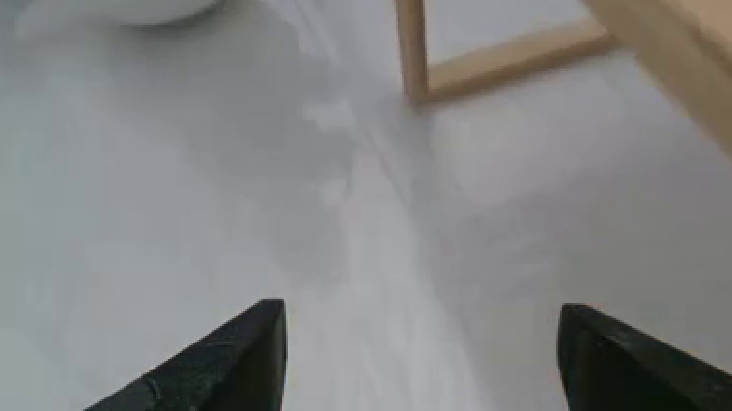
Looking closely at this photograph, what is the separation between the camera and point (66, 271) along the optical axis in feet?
1.04

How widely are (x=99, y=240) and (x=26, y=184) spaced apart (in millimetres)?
73

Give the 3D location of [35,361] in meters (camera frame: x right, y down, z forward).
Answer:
(-0.152, 0.072, 0.285)

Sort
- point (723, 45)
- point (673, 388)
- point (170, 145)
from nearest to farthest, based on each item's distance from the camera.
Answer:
1. point (673, 388)
2. point (723, 45)
3. point (170, 145)

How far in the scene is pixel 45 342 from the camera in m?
0.29

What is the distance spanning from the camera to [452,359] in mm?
265

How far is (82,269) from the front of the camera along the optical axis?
1.039 ft

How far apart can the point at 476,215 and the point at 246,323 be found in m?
0.23

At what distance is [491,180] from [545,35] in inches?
4.68

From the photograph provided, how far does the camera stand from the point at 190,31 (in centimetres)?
44.0

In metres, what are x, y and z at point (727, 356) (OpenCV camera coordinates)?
(0.148, 0.062, 0.253)

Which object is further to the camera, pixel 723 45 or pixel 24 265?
pixel 24 265

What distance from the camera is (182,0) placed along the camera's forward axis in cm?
41.0

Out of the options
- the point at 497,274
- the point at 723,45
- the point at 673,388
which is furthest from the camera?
the point at 497,274

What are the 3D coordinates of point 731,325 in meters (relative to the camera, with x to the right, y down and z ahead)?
(0.154, 0.051, 0.262)

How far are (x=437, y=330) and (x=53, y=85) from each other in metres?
0.31

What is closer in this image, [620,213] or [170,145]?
[620,213]

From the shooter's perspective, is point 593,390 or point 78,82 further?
point 78,82

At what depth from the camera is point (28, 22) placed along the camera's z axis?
0.47 metres

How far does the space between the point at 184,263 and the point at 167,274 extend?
1.0cm

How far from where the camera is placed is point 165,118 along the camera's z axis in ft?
1.26

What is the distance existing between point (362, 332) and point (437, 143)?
0.399 feet

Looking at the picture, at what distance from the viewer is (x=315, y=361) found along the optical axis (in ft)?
0.89
